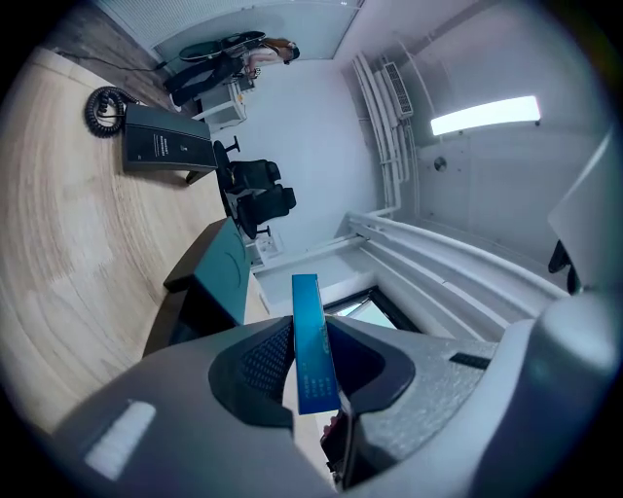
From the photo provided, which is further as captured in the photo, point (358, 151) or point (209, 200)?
point (358, 151)

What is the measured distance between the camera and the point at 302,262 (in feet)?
7.89

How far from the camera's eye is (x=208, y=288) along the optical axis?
20.1 cm

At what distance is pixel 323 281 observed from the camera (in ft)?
5.91

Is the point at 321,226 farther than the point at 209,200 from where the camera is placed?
Yes

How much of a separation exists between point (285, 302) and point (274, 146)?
7.360 feet

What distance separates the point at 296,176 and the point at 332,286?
175.1 centimetres

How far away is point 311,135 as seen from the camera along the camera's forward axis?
2.05 metres

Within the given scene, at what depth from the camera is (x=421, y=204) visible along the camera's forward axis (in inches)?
88.06

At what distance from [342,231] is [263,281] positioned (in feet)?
5.41

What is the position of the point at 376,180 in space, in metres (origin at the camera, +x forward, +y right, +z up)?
(2.516, 1.245, 1.247)

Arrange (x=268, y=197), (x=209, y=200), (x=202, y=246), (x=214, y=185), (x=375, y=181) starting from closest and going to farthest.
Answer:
(x=202, y=246) → (x=209, y=200) → (x=214, y=185) → (x=268, y=197) → (x=375, y=181)

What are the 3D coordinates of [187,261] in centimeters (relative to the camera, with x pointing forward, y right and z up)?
(21.2, -21.4, -2.6)

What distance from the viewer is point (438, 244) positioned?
963 mm

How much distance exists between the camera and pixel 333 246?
2.22 metres

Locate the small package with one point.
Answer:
(313, 340)

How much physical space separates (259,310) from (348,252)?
200.7 centimetres

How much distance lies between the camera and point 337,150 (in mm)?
2204
